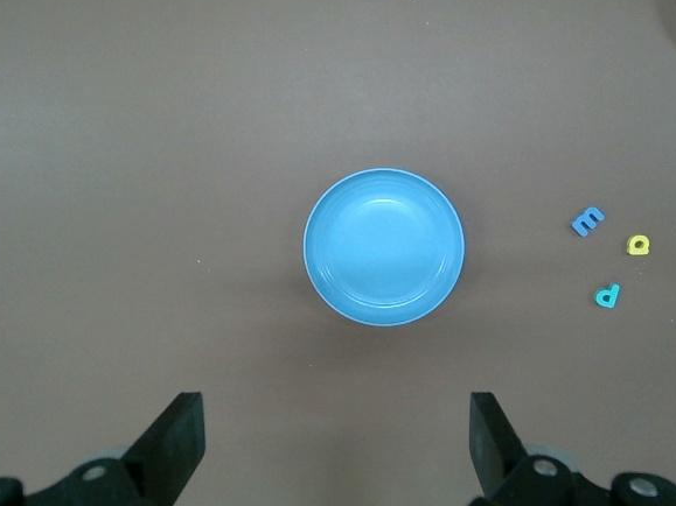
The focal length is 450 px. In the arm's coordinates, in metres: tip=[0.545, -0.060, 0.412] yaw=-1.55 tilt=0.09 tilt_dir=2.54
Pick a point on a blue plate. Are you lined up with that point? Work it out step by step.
Blue plate: pixel (382, 238)
Spot straight below the gripper: (375, 228)
Gap right in the image ~ 0.009 m
Gap up in the image ~ -0.013 m
Image right, in the arm's axes = (cos(yaw), sin(yaw)) = (cos(-1.55), sin(-1.55)) = (0.021, -1.000)
Image up, in the arm's axes = (-sin(yaw), cos(yaw)) = (1.000, 0.021)
Move = gap right * image right + gap up * image up = 0.009 * (0.021, -1.000) + (-0.013) * (1.000, 0.021) = (-0.013, -0.009) m
Goal = tip + move = (0.545, -0.060) + (-0.013, -0.009) = (0.532, -0.069) m
Distance to move = sqrt((-0.013)**2 + (-0.009)**2) = 0.016 m
Lined up (within 0.02 m)? 0.016 < 0.02, so yes
